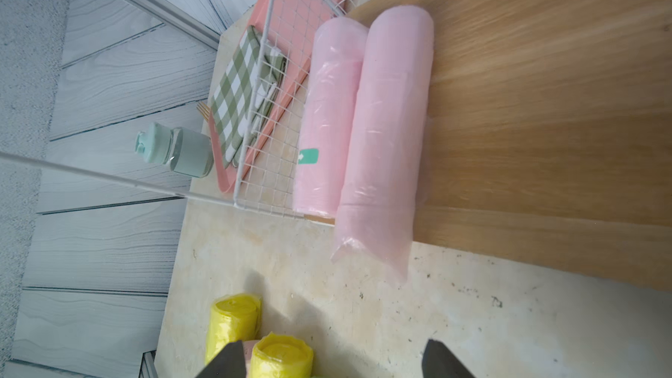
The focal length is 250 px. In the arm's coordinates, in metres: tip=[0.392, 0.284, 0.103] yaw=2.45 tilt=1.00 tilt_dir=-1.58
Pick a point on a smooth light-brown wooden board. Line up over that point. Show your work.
Smooth light-brown wooden board: at (563, 183)
Going straight down, the gripper lands at: (436, 319)
Gap right in the picture ≈ 0.070 m
Gap up in the picture ≈ 0.064 m
Picture right, in the arm's axes = (cos(yaw), sin(yaw)) = (cos(2.45), sin(2.45)) = (-0.770, 0.638)
Picture up, in the arm's axes = (-sin(yaw), cos(yaw)) = (-0.638, -0.770)
Move = gap right · picture right + gap up · picture up = 0.070 · (-0.770, 0.638) + 0.064 · (-0.638, -0.770) = (-0.095, -0.005) m
Target = tip + move = (0.392, 0.284) + (-0.095, -0.005) = (0.297, 0.279) m
Length of the move = √((-0.095)² + (-0.005)²) = 0.095 m
Already lined up (within 0.02 m)? 0.095 ≥ 0.02, so no
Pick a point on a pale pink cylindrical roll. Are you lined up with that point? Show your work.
Pale pink cylindrical roll: at (339, 42)
Going straight down, the gripper lands at: (436, 319)
Gap right in the picture ≈ -0.025 m
Gap up in the picture ≈ 0.167 m
Picture right, in the arm's axes = (cos(yaw), sin(yaw)) = (cos(2.45), sin(2.45)) = (-0.770, 0.638)
Picture up, in the arm's axes = (-sin(yaw), cos(yaw)) = (-0.638, -0.770)
Move = gap right · picture right + gap up · picture up = -0.025 · (-0.770, 0.638) + 0.167 · (-0.638, -0.770) = (-0.087, -0.145) m
Target = tip + move = (0.392, 0.284) + (-0.087, -0.145) = (0.305, 0.139) m
Length of the move = √((-0.087)² + (-0.145)²) = 0.169 m
Lined up (within 0.02 m)? 0.169 ≥ 0.02, so no
